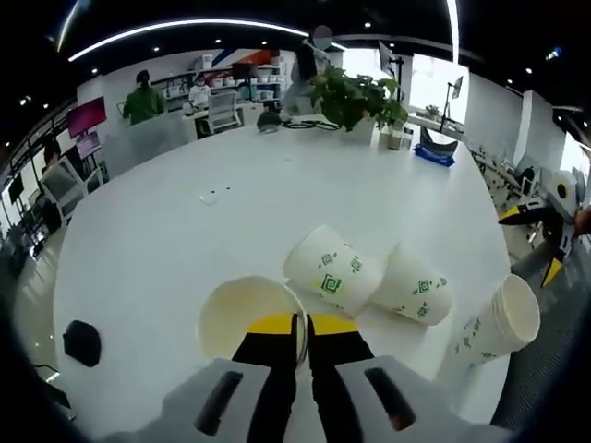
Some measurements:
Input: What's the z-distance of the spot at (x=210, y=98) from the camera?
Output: 212.3 centimetres
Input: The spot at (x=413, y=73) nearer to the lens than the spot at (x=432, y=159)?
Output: no
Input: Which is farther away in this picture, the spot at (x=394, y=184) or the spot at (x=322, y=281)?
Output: the spot at (x=394, y=184)
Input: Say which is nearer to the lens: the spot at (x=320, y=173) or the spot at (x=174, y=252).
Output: the spot at (x=174, y=252)
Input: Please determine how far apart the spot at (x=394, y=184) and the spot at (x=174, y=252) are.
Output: 48.4 centimetres
